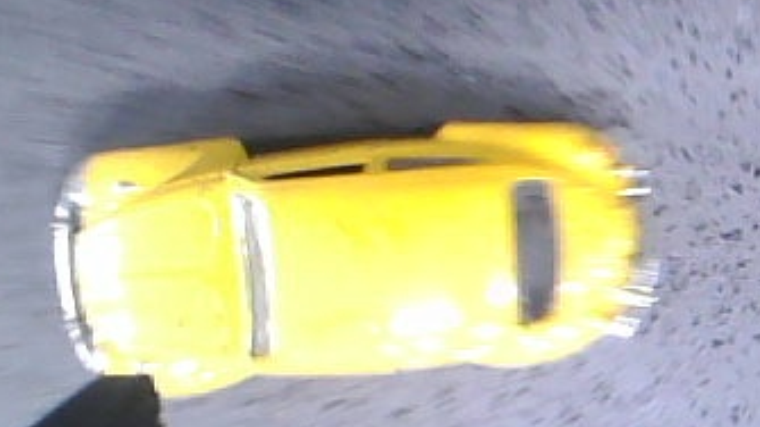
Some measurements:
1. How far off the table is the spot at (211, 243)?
44 millimetres
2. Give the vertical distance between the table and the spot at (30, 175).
0 millimetres
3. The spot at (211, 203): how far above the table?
43 millimetres
